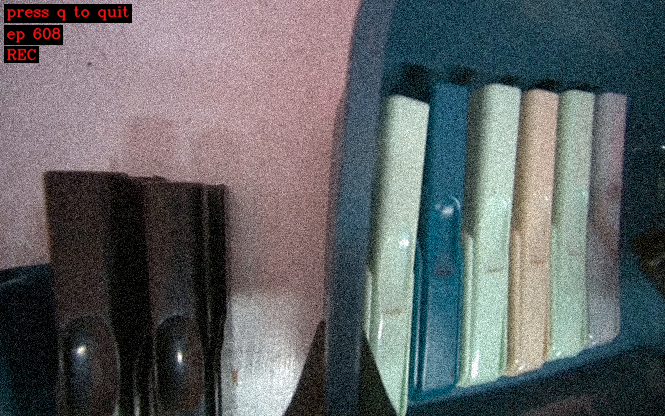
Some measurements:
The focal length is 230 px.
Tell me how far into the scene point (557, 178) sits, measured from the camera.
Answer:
12.7 centimetres.
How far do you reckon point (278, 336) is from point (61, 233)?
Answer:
10.0 centimetres.
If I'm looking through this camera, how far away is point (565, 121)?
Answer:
12.5 centimetres.
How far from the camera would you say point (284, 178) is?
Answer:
12.7 centimetres.
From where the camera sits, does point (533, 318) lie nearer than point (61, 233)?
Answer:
No.
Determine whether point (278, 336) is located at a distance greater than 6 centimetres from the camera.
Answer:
Yes.
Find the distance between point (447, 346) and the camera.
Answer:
11.5 centimetres.
